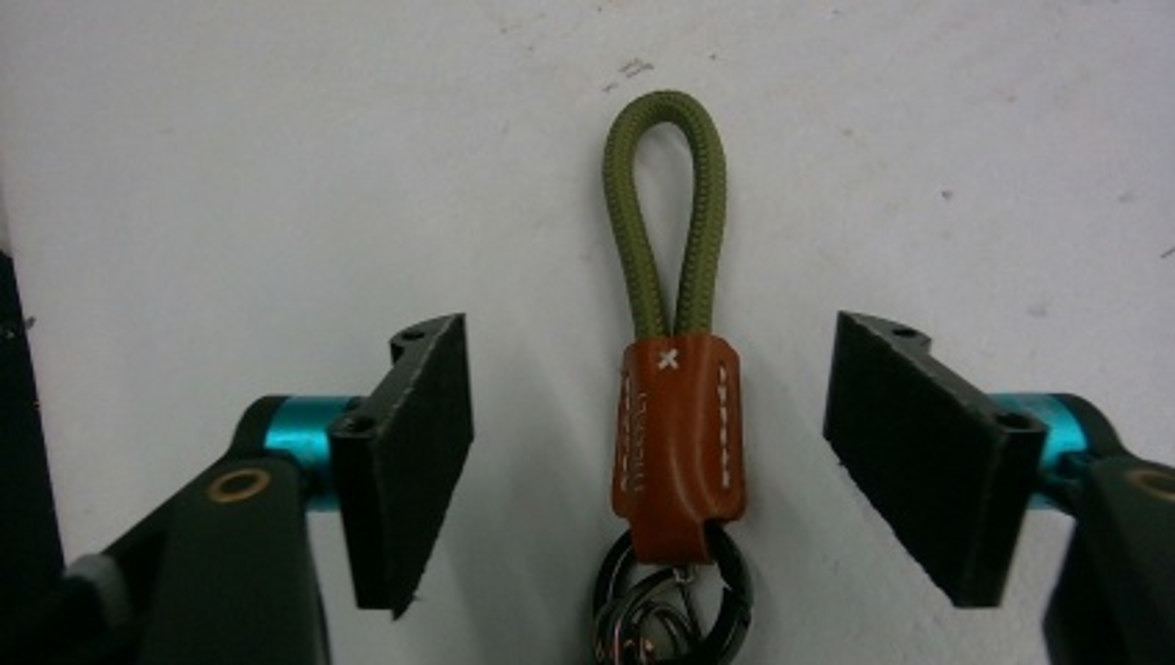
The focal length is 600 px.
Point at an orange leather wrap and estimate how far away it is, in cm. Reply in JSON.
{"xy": [680, 477], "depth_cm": 10.0}
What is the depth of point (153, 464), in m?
0.123
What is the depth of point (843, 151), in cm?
14.3
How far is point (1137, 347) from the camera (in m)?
0.117
